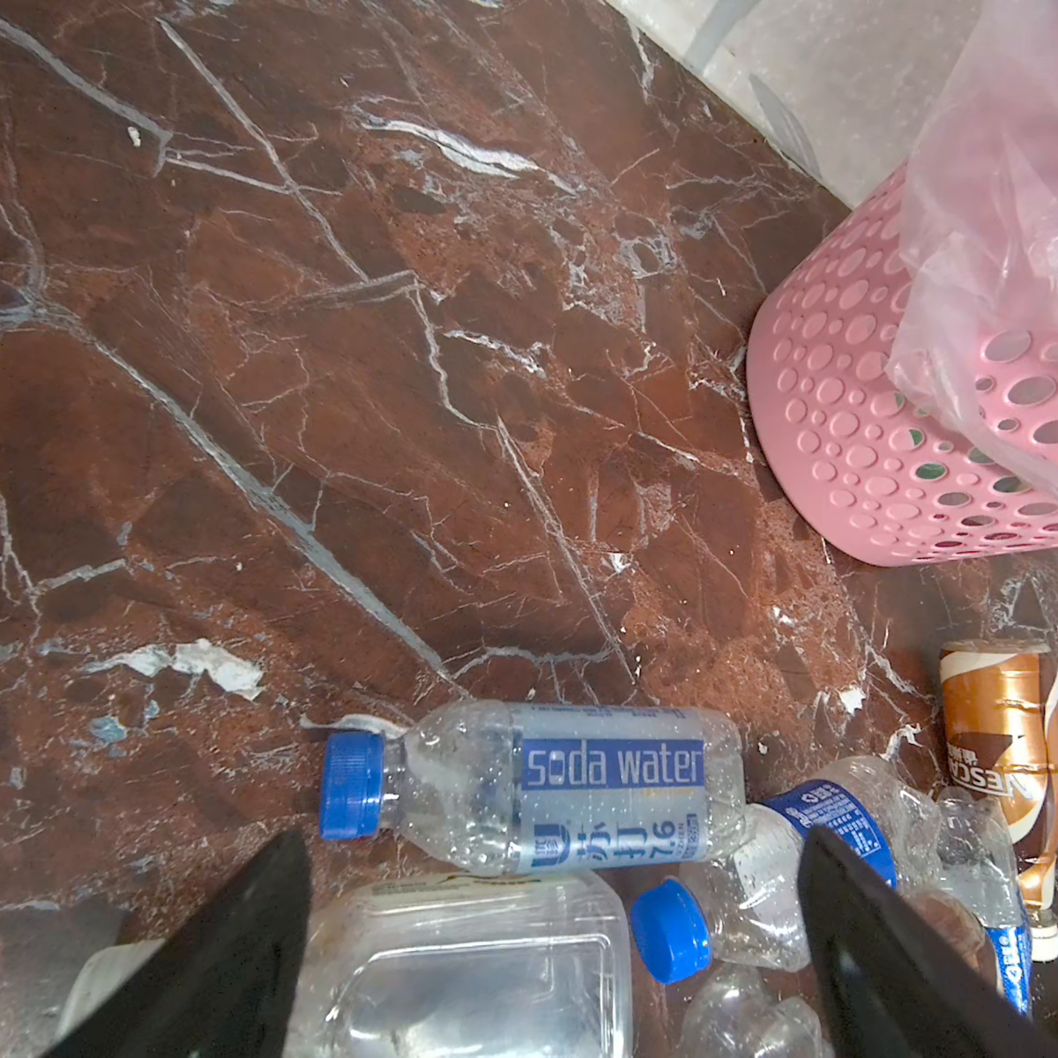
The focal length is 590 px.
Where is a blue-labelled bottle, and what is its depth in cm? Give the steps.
Pixel: (517, 787)
Opposite edges: (322, 788), (743, 788)
Size in pixels = 743 - 322 = 421 px
True size ≈ 15.7 cm
Distance from the camera = focal length · true size / size in pixels = 590 · 15.7 / 421 = 22.0 cm
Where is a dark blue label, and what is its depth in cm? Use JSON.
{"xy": [564, 762], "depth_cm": 21.3}
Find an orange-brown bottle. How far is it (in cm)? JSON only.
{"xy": [1005, 721], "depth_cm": 33.8}
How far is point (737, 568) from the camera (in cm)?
34.2
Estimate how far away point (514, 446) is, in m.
0.298
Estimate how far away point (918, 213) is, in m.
0.235
